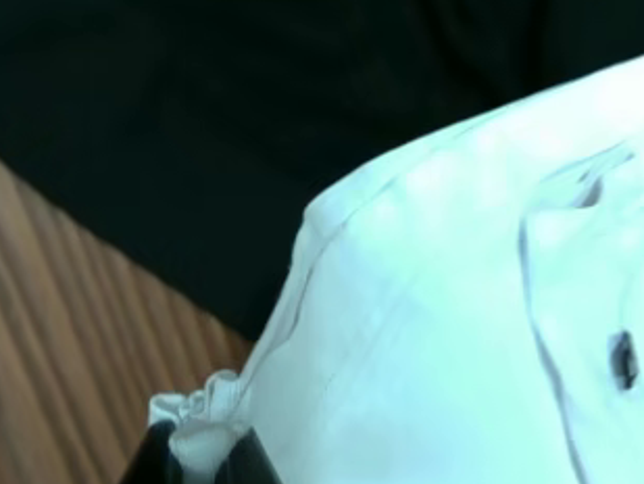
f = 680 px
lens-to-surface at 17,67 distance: 189 millimeters
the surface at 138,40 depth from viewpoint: 194 millimeters
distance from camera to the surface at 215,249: 217 millimeters
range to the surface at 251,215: 219 millimeters
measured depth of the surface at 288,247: 224 millimeters
